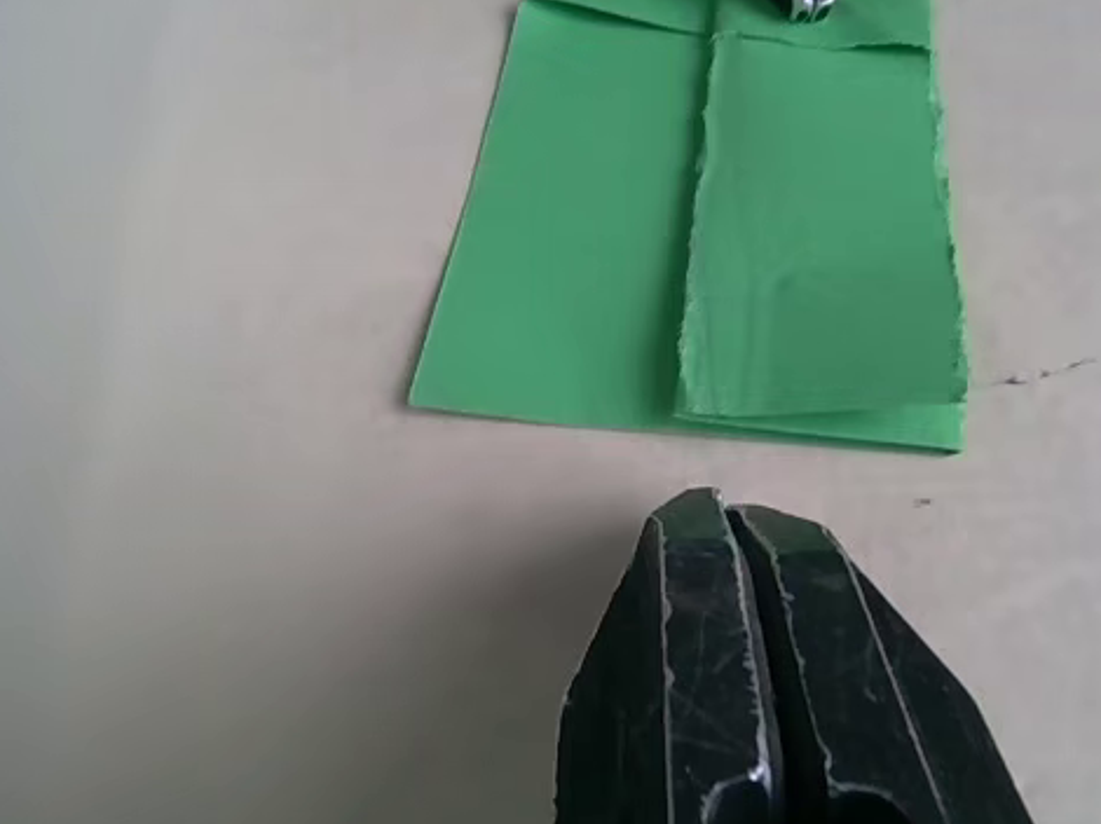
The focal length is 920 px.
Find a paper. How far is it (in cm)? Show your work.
Position in the image: (664, 113)
Edges: (488, 128), (940, 157)
Span in pixels = √((940 − 488)² + (157 − 128)²) = 453 px
Physical span ≈ 6.8 cm
Depth = focal length × physical span ÷ span in pixels = 920 × 6.8 ÷ 453 = 13.8 cm
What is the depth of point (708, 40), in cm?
14.9
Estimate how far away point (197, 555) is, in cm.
11.1
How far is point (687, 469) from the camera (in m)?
0.114
